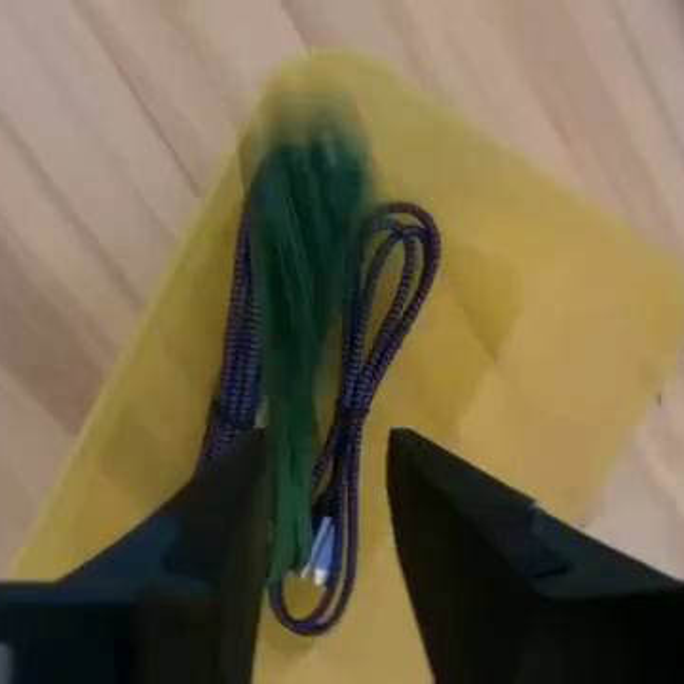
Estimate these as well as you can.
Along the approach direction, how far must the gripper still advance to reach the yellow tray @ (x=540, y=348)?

4.6 inches ahead.

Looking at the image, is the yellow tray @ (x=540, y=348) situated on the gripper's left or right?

right

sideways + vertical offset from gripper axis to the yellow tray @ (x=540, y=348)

You'd move 3.4 inches to the right and 1.0 inches down.

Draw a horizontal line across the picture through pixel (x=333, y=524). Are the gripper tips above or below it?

The gripper tips appear above pixel (x=333, y=524) in the picture.

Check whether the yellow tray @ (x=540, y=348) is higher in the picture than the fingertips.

Yes.

